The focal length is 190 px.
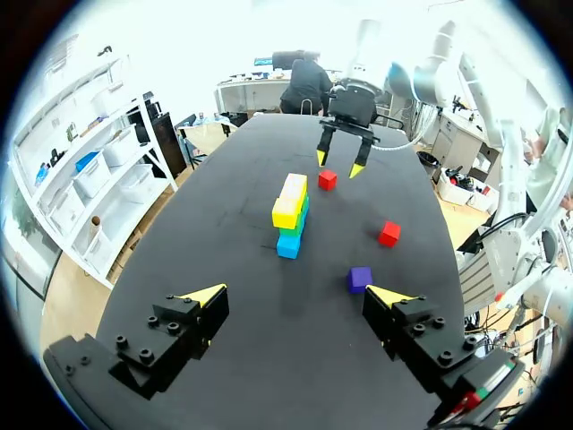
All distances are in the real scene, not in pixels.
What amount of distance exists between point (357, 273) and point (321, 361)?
0.443 ft

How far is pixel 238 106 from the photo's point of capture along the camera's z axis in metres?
2.97

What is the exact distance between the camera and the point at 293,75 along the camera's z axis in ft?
4.83

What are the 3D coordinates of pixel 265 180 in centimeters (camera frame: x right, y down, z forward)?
(-7.0, -9.1, 43.8)

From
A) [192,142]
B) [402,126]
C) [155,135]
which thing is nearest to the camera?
[192,142]

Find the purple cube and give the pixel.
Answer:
[360,279]

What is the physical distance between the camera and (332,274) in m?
0.28

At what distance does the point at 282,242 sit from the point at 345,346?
18.2 centimetres

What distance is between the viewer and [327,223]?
352 millimetres

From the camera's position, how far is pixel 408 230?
1.103 ft

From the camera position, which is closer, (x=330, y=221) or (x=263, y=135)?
(x=330, y=221)

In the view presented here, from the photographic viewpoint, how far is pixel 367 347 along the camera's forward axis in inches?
8.04

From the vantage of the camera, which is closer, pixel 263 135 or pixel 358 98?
pixel 358 98

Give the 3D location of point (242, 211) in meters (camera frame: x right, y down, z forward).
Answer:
(-0.108, -0.014, 0.374)

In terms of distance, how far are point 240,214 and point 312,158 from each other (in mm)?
262

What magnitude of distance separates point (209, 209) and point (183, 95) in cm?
251.6

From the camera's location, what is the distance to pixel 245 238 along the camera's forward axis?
33.0cm

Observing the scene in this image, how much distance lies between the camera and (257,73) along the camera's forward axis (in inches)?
83.52
